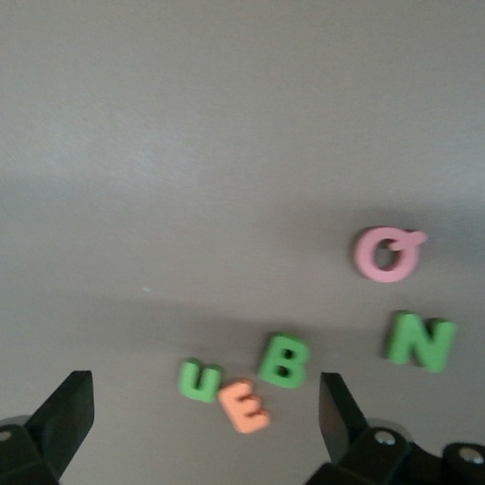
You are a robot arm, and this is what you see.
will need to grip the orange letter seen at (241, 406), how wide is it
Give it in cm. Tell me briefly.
roughly 2 cm
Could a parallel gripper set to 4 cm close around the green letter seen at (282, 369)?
yes
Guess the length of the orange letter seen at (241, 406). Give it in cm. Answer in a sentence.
It's about 3 cm long.
